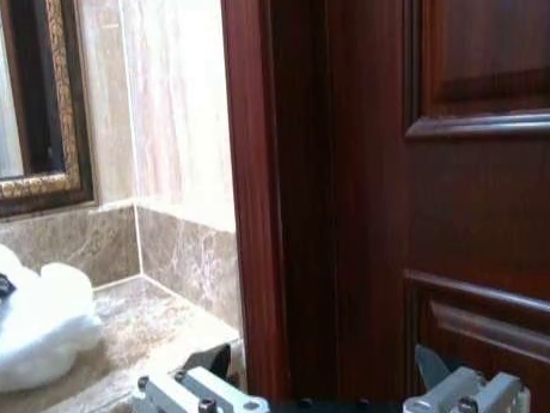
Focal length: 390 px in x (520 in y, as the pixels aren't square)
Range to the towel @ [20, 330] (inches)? about 18.9 inches
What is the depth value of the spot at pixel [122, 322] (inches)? about 25.7 inches
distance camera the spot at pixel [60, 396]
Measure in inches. about 19.0 inches
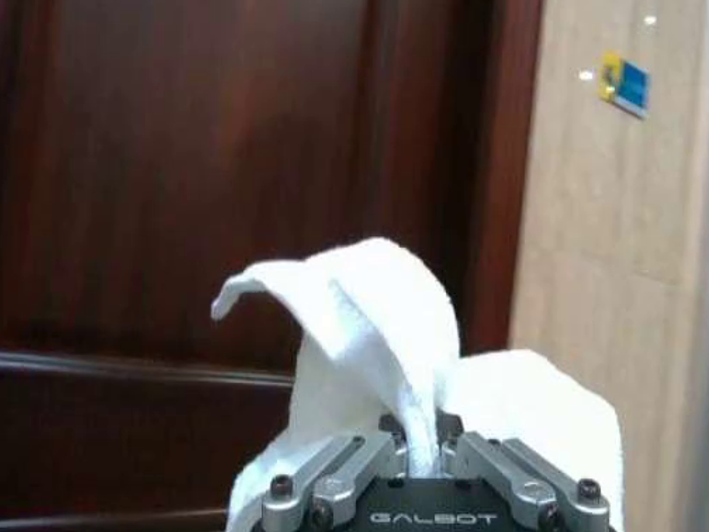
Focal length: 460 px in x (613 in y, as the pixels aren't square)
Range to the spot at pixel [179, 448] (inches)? about 25.9 inches
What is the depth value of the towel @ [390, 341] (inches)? about 7.6 inches
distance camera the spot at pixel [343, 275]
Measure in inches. about 8.2 inches
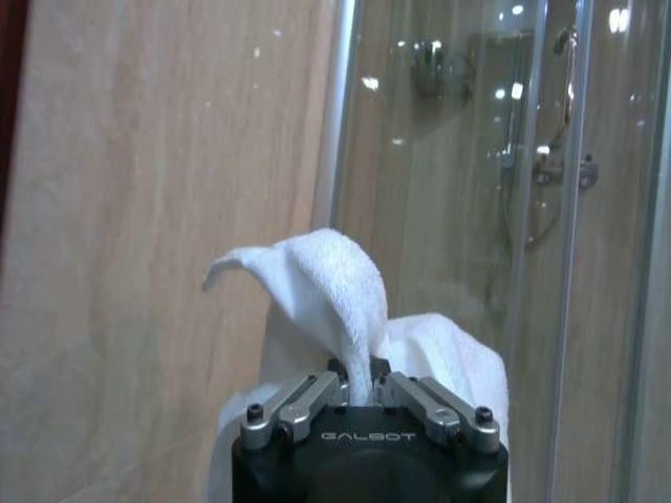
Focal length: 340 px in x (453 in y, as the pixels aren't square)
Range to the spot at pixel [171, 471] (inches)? about 18.2 inches
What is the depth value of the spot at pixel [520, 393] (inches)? about 22.8 inches
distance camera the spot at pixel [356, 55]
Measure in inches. about 29.0 inches
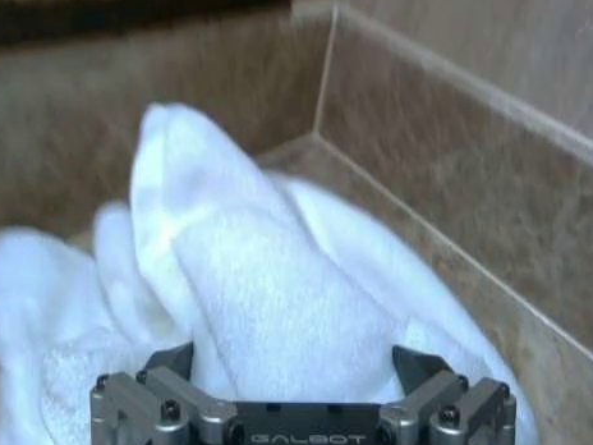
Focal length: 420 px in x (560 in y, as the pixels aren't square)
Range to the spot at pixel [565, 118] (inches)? about 14.3 inches
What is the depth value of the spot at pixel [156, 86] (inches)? about 13.4 inches
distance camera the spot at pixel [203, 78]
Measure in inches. about 14.7 inches
